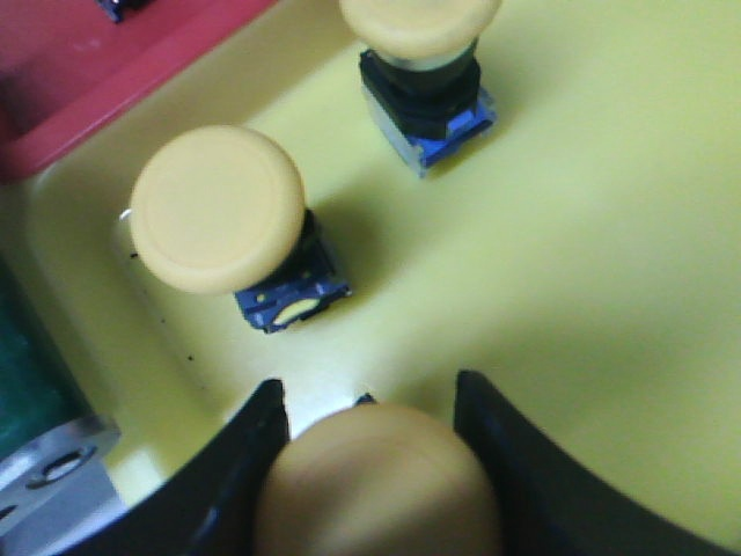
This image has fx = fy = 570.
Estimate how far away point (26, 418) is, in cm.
12.5
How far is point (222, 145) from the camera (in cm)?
12.5
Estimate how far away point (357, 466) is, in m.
0.087
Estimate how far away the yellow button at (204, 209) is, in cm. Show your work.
True span ≈ 3.7 cm
Endpoints: (131, 209), (303, 209)
Span in pixels = 303 - 131 = 172 px
Depth = focal length * true span / span in pixels = 570 * 3.7 / 172 = 12.3 cm
